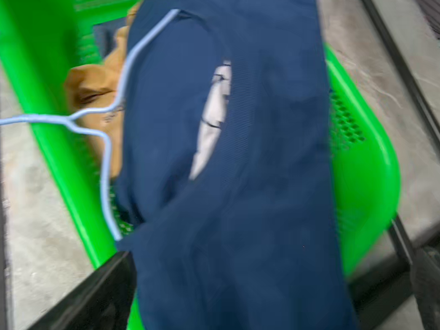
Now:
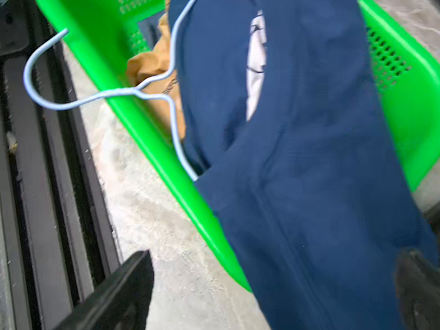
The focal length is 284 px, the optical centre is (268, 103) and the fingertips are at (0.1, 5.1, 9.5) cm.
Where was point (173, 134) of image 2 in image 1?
[102, 175]
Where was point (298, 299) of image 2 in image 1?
out of view
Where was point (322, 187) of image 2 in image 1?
[257, 267]
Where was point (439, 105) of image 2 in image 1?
[384, 185]
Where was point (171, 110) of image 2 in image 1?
[106, 148]
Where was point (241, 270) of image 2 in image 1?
out of view
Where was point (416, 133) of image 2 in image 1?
[360, 204]
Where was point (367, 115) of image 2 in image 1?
[316, 190]
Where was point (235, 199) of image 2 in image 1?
[160, 269]
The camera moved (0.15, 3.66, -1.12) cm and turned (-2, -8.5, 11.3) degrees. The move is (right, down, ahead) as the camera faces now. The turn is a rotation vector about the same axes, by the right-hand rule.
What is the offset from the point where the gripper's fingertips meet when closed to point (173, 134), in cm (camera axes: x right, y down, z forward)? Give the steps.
Same point in image 1: (102, 175)
Lens distortion: small
Corrected for the turn = (102, 175) rotated by (2, 8.5, -11.3) degrees = (170, 185)
Disparity in y = 185 - 134 = 51 px
Pixels from centre = 185 - 103 = 82 px
Depth = (focal length * move down - pixels from centre * move ahead) / disparity = (284 * 3.66 - 82 * (-1.12)) / 51 = (1039.44 - (-91.84)) / 51 = 1131.28 / 51 = 22.2 cm
Right of the camera = (x - centre x) * depth / focal length = (173 - 268) * 22.2 / 284 = -7.4 cm
Down from the camera = (y - centre y) * depth / focal length = (134 - 103) * 22.2 / 284 = 2.4 cm
From the fingertips = (right, down, depth) - fingertips = (-7.4, 2.4, 22.2) - (0.1, 5.1, 9.5) = (-7.5, -2.7, 12.7) cm
Is that point where the fingertips would close? no
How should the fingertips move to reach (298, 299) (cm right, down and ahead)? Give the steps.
Same point in image 1: out of view, so can't triangulate
Depth by eye ~ 19.0 cm
Right of the camera ~ 2.0 cm
Down from the camera ~ 12.3 cm
From the fingertips = (right, down, depth) - fingertips = (2.0, 12.3, 19.0) - (0.1, 5.1, 9.5) = (1.9, 7.2, 9.5) cm
Is that point where the fingertips would close? no
